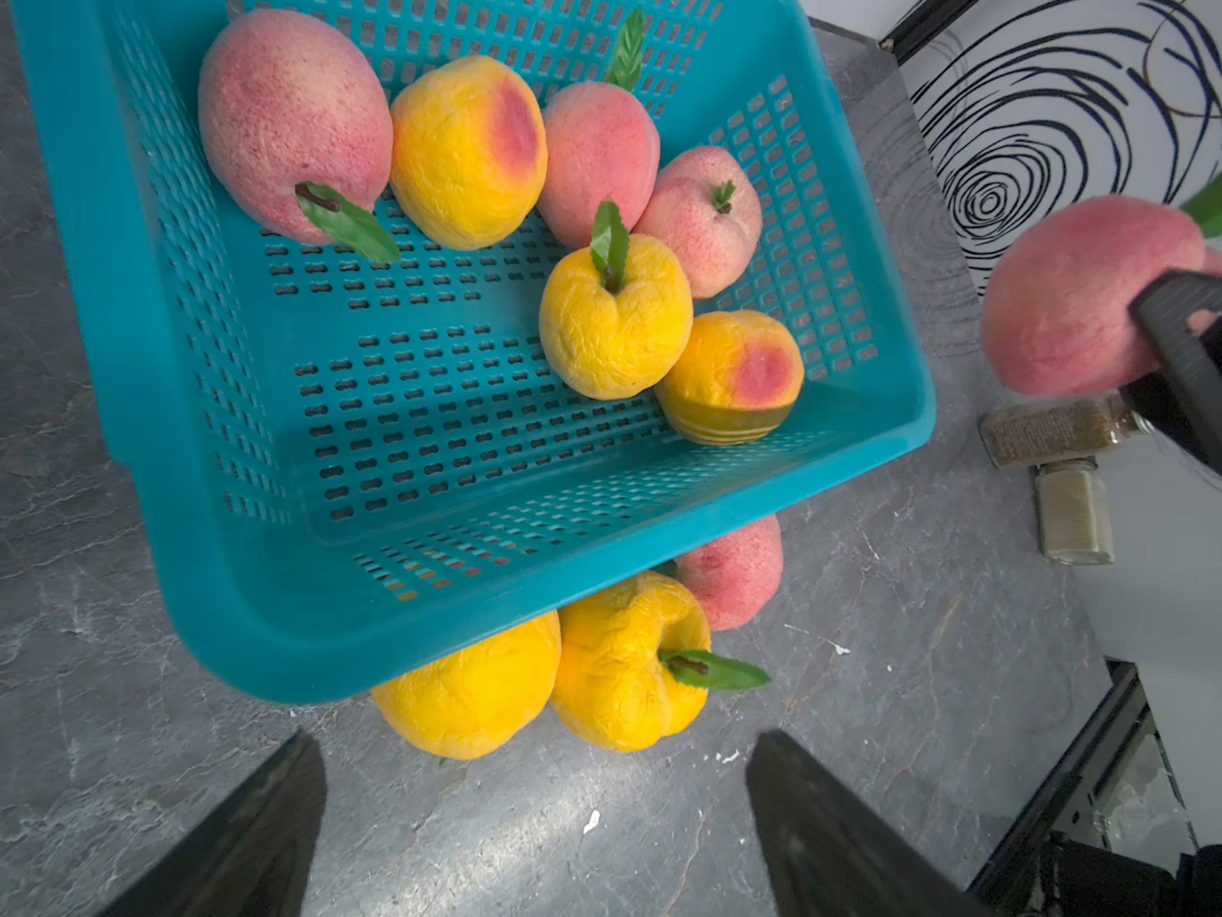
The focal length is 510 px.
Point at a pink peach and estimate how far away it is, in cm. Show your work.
Position in the image: (292, 103)
Endpoints: (219, 179), (368, 62)
Size in the image = √((368 − 219)² + (179 − 62)²) = 189 px
Physical size ≈ 7.0 cm
Distance = focal length × physical size / size in the image = 510 × 7.0 / 189 = 18.9 cm
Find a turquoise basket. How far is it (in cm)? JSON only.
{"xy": [389, 491], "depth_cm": 23.8}
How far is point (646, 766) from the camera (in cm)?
27.6
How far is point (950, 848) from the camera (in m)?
0.375
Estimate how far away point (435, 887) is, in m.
0.219
